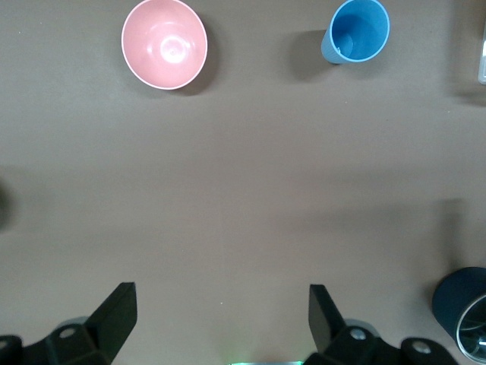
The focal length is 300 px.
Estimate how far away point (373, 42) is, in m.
0.446
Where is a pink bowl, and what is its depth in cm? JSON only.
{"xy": [164, 39], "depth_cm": 50.0}
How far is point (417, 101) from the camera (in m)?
0.531
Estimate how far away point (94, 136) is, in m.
0.551
